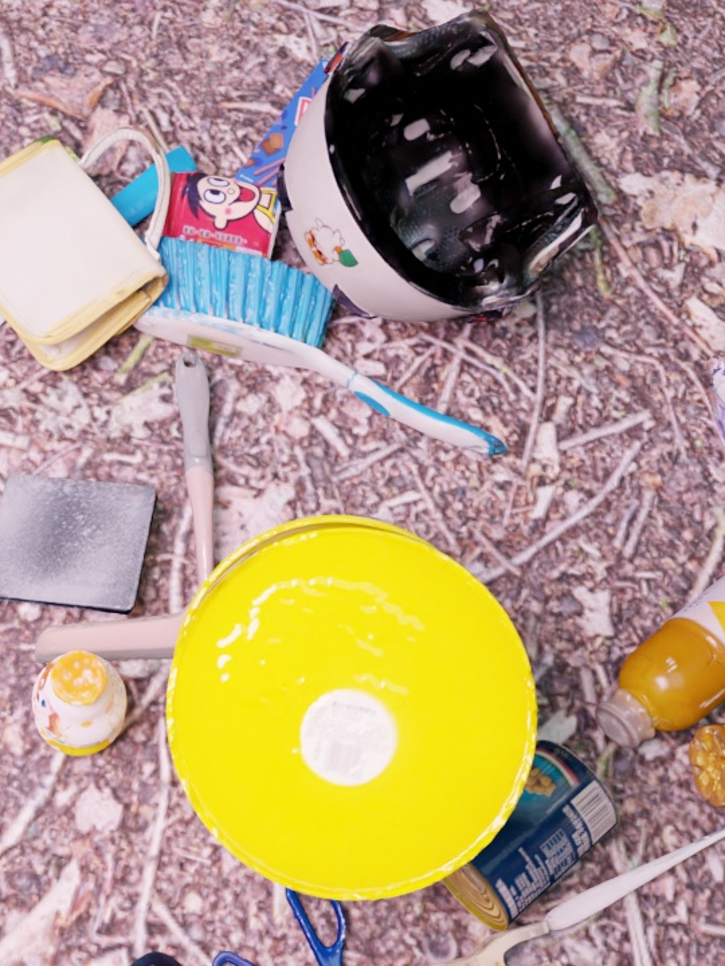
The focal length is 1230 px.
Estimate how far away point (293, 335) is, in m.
0.94
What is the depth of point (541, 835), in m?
0.78
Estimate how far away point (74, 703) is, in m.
0.79
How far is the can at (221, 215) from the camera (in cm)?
99.0
